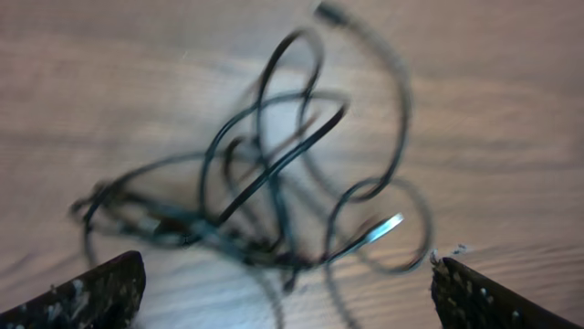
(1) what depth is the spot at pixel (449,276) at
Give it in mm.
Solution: About 86 millimetres from the camera.
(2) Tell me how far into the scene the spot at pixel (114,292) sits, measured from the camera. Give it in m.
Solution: I'd estimate 0.080 metres.
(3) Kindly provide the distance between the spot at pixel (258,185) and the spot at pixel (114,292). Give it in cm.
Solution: Looks like 17.7 centimetres.
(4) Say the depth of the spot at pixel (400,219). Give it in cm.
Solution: The spot at pixel (400,219) sits about 28.0 centimetres away.
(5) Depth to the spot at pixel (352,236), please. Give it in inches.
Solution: Roughly 10.7 inches from the viewpoint.
